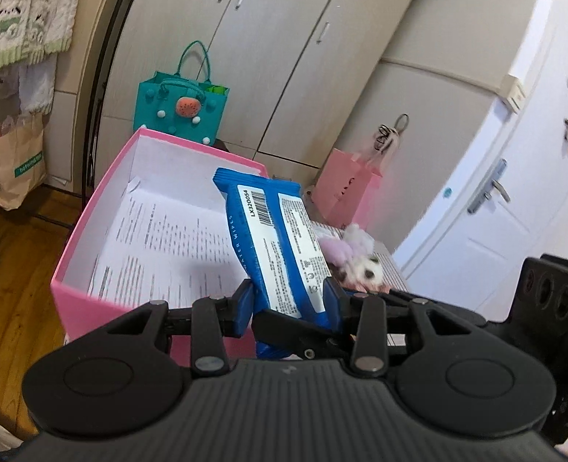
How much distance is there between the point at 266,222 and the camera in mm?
174

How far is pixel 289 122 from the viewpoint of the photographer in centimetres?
113.1

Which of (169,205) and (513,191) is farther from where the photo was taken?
(513,191)

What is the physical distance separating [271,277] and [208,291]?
19.5 centimetres

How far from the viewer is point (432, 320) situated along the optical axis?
0.285ft

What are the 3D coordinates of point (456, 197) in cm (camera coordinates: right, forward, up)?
(54.1, 72.3, 10.0)

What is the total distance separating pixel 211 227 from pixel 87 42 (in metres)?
1.055

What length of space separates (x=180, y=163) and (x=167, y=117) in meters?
0.525

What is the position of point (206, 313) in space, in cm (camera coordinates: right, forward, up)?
(-2.7, 9.0, -2.9)

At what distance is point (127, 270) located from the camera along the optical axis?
285mm

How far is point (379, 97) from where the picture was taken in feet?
3.425

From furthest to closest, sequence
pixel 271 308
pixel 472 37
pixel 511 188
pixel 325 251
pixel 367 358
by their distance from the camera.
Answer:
pixel 511 188 > pixel 472 37 > pixel 325 251 > pixel 271 308 > pixel 367 358

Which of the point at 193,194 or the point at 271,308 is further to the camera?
the point at 193,194

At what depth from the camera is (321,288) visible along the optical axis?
18.1cm

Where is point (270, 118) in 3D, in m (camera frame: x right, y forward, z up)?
(-0.059, 1.090, 0.477)

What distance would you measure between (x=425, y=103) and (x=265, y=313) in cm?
97.3

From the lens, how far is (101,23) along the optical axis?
0.663m

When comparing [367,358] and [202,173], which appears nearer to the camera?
[367,358]

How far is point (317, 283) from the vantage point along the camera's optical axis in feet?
0.593

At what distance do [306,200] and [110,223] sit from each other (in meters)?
1.055

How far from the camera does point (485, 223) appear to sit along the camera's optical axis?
2.680 ft

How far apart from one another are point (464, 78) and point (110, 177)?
0.960 m

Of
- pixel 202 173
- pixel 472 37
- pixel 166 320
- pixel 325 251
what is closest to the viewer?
pixel 166 320
